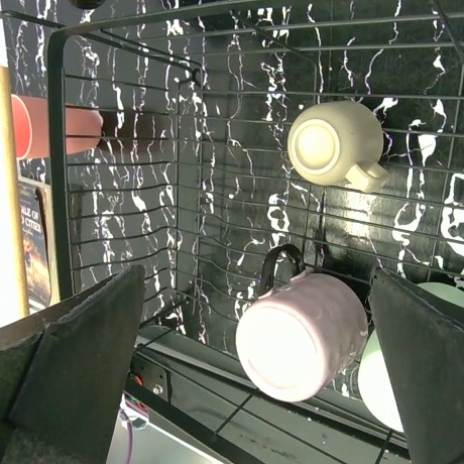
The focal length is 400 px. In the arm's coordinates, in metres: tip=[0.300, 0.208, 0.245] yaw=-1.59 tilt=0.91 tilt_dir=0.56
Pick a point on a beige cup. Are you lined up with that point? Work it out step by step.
Beige cup: at (334, 143)
Going straight down, the gripper lands at: (413, 214)
Error right in the picture ≈ -0.036 m
Error up in the picture ≈ 0.057 m
Picture right, in the arm's axes = (cos(yaw), sin(yaw)) = (cos(-1.59), sin(-1.59)) = (-0.019, -1.000)
Picture up, in the arm's axes = (-sin(yaw), cos(yaw)) = (1.000, -0.019)
Move = error right * picture right + error up * picture up = -0.036 * (-0.019, -1.000) + 0.057 * (1.000, -0.019) = (0.058, 0.035) m
New position = tip + move = (0.300, 0.208) + (0.058, 0.035) = (0.358, 0.243) m
Distance to move = sqrt(0.058^2 + 0.035^2) = 0.068 m
Lined up (within 0.02 m)? 0.068 >= 0.02, so no
